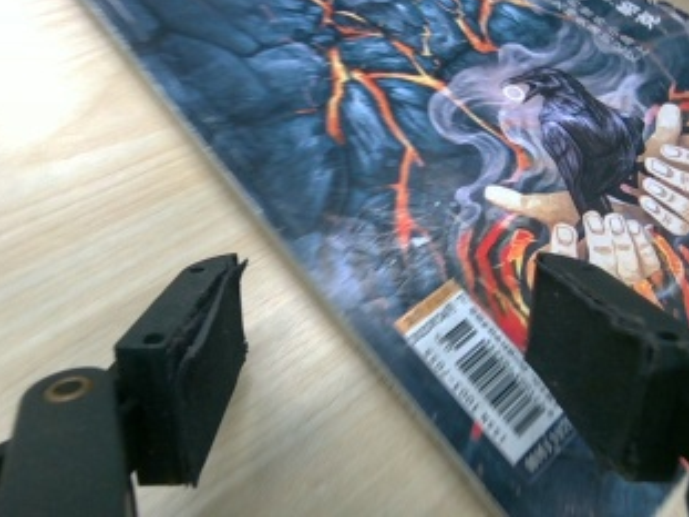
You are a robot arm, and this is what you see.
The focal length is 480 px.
Q: pos of the barcode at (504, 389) relative to cam, x right, y down, z forward, in mm
A: (35, 31, 109)
